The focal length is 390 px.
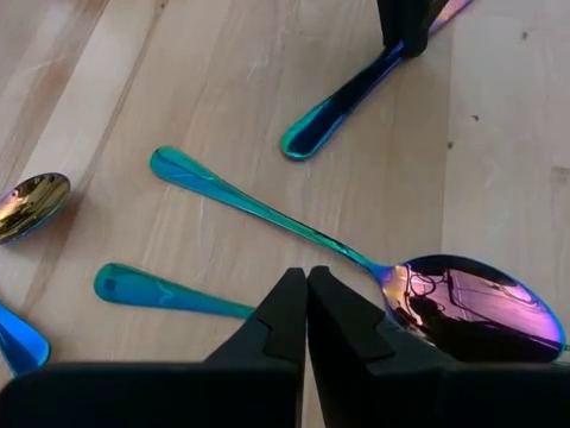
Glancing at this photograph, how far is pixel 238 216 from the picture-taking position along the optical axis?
0.628 feet

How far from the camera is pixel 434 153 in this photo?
0.19 m

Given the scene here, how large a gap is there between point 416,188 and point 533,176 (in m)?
0.05

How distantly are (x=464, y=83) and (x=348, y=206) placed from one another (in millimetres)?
93

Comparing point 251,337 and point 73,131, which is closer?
point 251,337

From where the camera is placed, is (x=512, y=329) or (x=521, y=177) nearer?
(x=512, y=329)

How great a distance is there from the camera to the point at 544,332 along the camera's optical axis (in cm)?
14.3

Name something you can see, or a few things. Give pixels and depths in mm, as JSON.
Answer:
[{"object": "purple-bowled spoon", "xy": [468, 302], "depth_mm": 149}, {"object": "gold-bowled spoon", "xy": [23, 207], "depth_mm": 188}]

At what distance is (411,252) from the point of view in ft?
0.57

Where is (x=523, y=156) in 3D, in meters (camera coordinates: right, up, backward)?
(0.112, 0.027, -0.186)

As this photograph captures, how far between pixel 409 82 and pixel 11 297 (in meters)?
0.24

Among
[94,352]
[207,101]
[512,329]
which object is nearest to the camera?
[512,329]

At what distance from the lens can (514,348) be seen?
142 mm

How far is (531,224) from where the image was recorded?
6.82 inches

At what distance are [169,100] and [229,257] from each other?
108mm

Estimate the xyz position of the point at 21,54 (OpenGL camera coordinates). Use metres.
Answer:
(-0.185, 0.112, -0.261)

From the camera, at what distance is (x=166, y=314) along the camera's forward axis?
17.6 centimetres

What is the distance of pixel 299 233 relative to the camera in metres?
0.18
